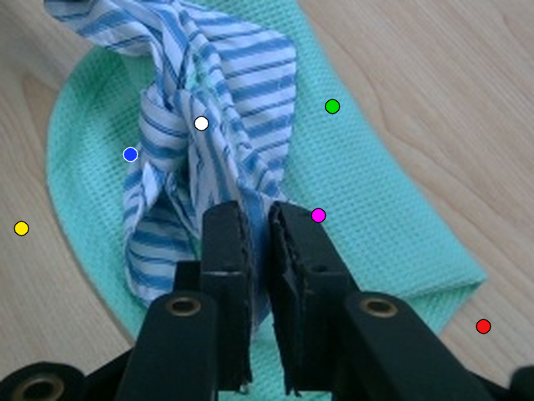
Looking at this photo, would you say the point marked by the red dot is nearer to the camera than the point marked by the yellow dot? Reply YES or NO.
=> NO
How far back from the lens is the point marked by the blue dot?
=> roughly 16.2 centimeters
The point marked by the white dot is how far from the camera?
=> roughly 9.6 centimeters
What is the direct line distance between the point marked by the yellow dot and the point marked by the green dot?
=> roughly 12.7 centimeters
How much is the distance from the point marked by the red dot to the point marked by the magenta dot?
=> roughly 7.6 centimeters
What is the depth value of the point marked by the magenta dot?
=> roughly 15.7 centimeters
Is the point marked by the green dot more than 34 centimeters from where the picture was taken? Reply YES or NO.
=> NO
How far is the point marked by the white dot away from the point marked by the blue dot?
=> roughly 7.6 centimeters
